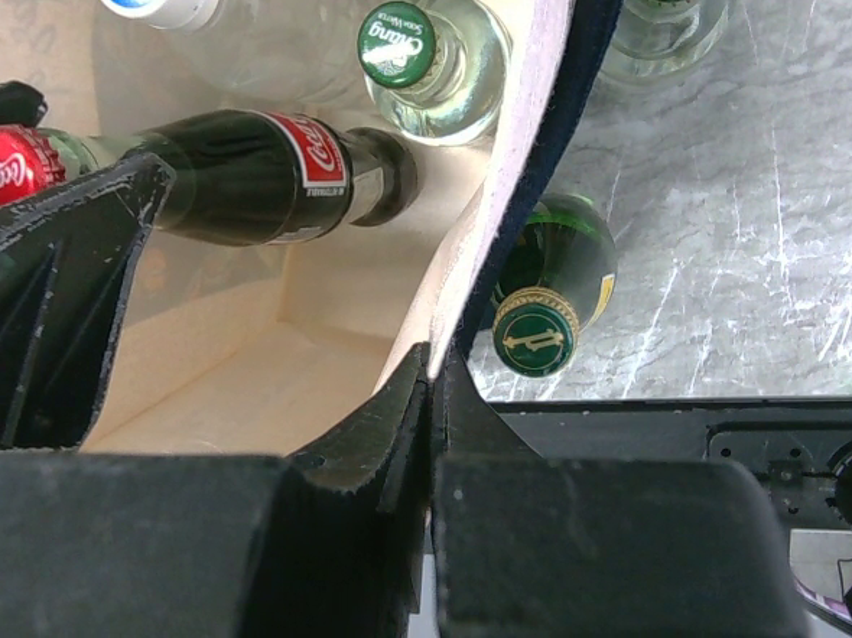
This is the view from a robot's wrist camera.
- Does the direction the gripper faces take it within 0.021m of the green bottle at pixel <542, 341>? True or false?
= False.
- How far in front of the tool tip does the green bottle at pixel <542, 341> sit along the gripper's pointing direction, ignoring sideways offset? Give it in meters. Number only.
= 0.022
